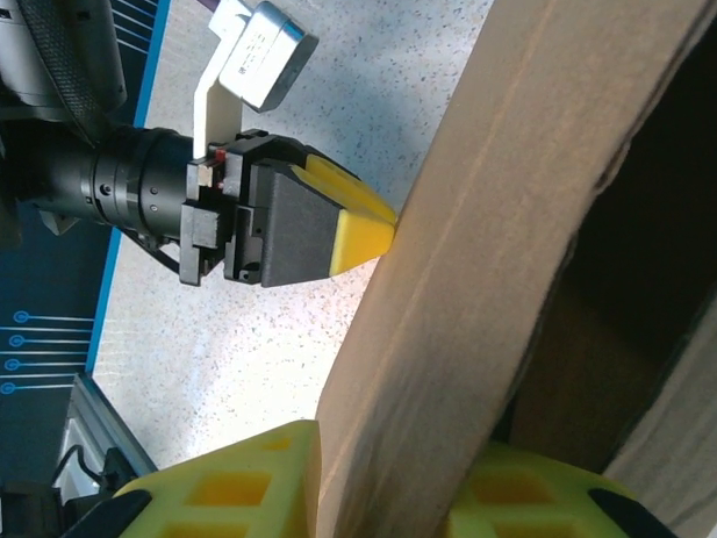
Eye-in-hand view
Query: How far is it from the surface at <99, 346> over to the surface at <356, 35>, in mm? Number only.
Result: 572
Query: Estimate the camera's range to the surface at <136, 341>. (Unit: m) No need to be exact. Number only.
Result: 0.57
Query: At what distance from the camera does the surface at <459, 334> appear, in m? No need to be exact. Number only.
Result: 0.07
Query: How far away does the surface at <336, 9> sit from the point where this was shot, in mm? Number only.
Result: 365
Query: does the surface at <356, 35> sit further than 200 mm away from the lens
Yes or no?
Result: Yes
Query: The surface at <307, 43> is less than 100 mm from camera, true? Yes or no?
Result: No
